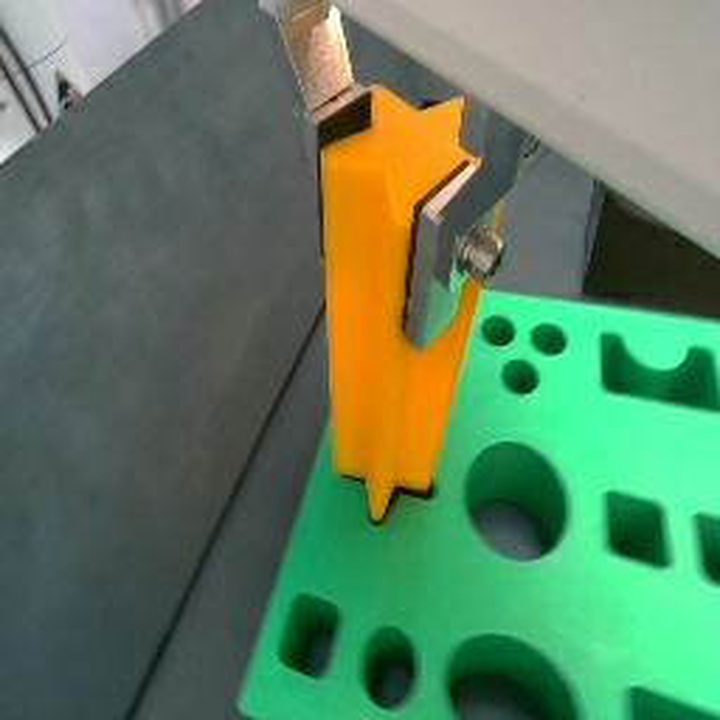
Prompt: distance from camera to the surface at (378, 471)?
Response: around 199 mm

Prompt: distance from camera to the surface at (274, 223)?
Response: around 380 mm

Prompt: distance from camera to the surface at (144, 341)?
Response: around 295 mm

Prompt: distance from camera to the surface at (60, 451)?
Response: around 252 mm

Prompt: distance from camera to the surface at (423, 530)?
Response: around 230 mm

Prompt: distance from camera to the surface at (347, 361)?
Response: around 170 mm

